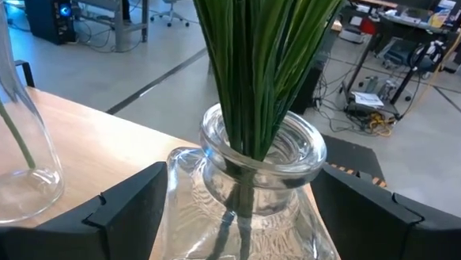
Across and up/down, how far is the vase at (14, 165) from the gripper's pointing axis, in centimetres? 15.1 centimetres left, 2.6 centimetres down.
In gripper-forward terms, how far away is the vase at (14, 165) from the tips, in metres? 0.057 metres.
